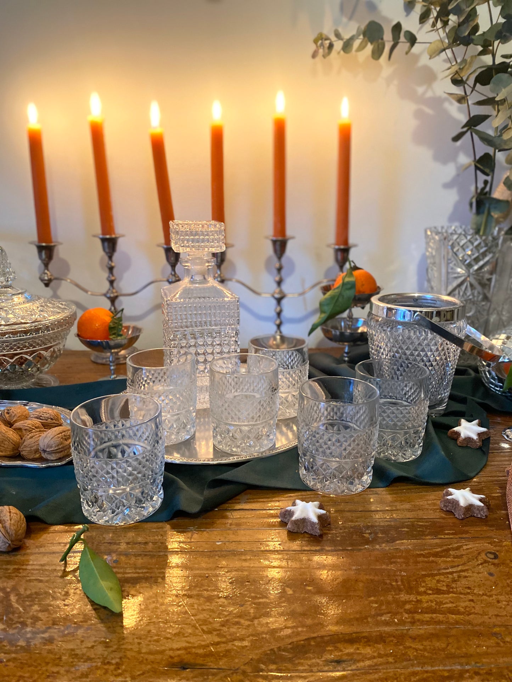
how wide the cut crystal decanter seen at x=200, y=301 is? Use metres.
0.085
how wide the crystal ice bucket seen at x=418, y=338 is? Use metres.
0.122
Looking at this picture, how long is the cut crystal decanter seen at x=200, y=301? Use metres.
0.214
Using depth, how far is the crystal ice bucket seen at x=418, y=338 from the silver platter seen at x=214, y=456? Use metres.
0.277
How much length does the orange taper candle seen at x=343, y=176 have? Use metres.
0.212
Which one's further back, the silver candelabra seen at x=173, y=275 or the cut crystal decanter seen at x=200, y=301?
silver candelabra
